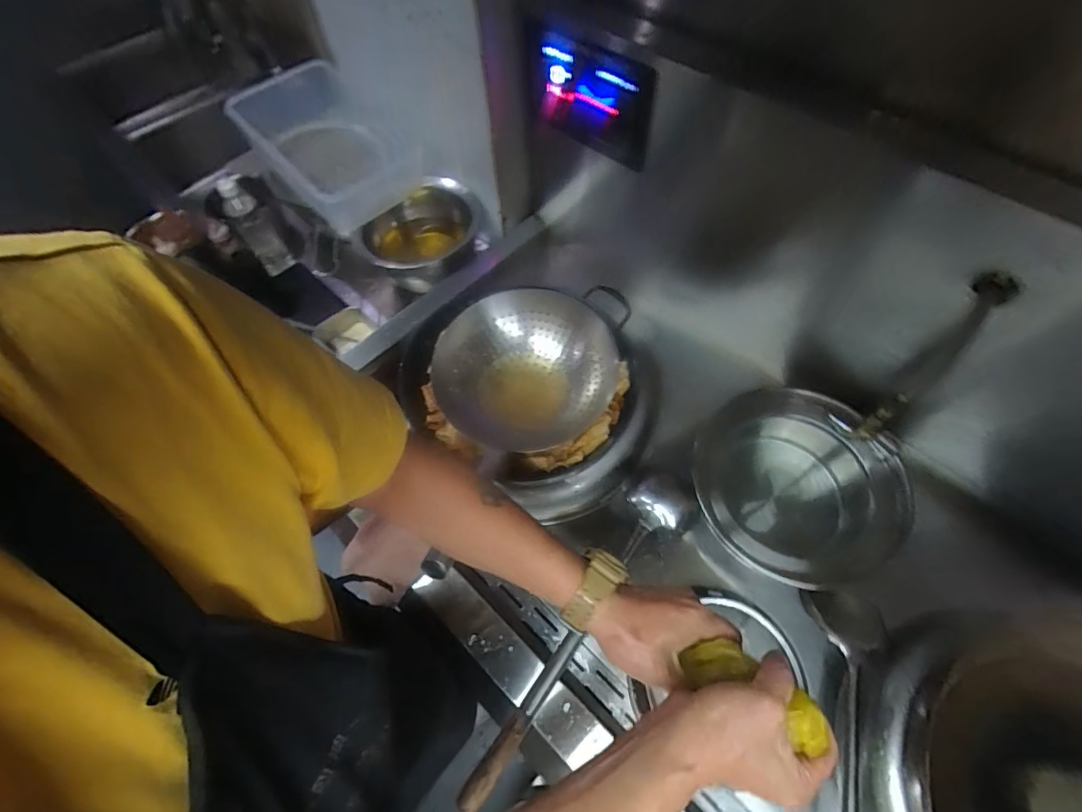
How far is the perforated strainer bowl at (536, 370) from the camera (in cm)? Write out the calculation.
Endpoints: (428, 370), (619, 370)
True size ≈ 33.4 cm
Apparent size = 619 − 428 = 191 px
Focal length ≈ 480 px
Depth = focal length × true size / apparent size = 480 × 33.4 / 191 = 83.9 cm
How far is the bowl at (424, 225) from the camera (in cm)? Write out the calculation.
Endpoints: (374, 264), (473, 195)
True size ≈ 27.1 cm
Apparent size = √((473 − 374)² + (264 − 195)²) = 121 px
Depth = focal length × true size / apparent size = 480 × 27.1 / 121 = 107.5 cm
